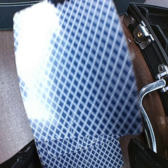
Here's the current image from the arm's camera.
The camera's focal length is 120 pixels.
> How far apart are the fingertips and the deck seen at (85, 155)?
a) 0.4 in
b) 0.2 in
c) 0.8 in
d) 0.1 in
c
